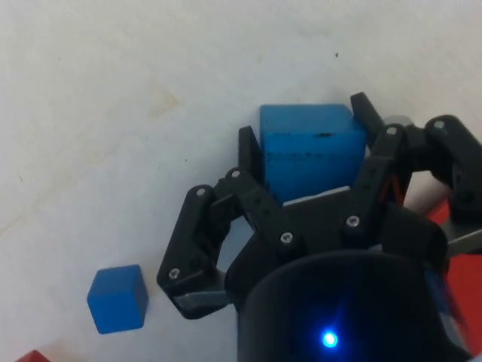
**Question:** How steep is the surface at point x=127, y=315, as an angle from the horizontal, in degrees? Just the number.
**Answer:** 0

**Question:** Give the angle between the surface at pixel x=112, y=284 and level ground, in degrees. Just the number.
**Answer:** 89

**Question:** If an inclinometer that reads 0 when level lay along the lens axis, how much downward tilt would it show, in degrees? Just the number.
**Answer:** 67

